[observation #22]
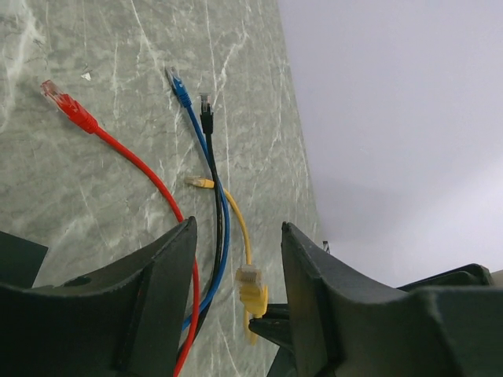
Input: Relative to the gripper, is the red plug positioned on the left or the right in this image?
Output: left
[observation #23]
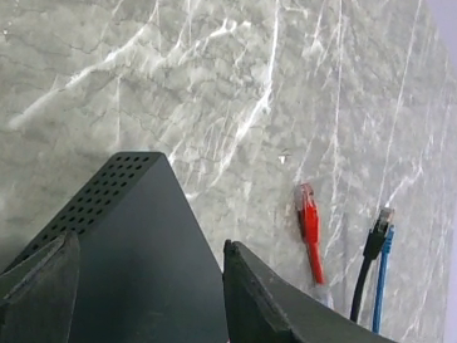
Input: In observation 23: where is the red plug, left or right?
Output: right
